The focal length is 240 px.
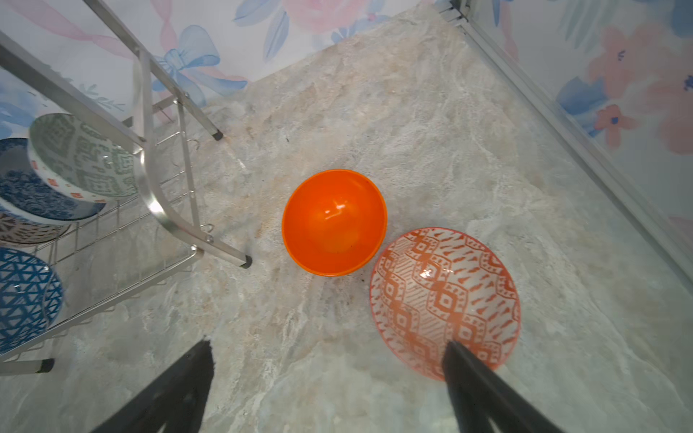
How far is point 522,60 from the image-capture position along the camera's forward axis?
1.247 feet

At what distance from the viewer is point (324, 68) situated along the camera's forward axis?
1.436ft

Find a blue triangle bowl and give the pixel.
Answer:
(26, 292)

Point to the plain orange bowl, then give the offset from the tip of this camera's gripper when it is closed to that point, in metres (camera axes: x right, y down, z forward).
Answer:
[334, 221], offset (0.002, -0.046, 0.199)

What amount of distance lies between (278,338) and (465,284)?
0.212 meters

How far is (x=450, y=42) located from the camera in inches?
15.57

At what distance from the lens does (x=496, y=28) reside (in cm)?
40.4

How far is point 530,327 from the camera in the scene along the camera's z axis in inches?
9.23

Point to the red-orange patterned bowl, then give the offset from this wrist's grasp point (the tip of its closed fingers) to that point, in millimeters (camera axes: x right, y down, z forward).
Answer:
[444, 300], offset (117, 30, 156)

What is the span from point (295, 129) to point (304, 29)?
0.172 m

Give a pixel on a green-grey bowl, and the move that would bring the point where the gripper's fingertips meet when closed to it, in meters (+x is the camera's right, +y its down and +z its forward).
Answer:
[82,157], offset (-0.349, -0.128, 0.244)

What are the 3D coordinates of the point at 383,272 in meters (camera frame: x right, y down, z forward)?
(0.053, 0.053, 0.245)

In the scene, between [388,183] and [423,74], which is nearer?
[388,183]

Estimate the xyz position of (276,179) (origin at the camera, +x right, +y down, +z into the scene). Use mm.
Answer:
(-83, -54, 370)

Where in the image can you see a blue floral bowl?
[33,195]

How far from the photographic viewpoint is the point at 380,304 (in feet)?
0.762

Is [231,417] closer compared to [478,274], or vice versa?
[478,274]

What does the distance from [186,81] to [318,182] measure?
34.9cm

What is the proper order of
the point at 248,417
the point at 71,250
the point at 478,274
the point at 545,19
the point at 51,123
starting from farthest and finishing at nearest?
the point at 71,250 > the point at 545,19 > the point at 51,123 > the point at 248,417 > the point at 478,274

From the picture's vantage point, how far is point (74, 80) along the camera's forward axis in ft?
1.300

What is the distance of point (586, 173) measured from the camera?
276mm

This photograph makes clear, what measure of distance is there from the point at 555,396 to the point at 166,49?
63.9 cm
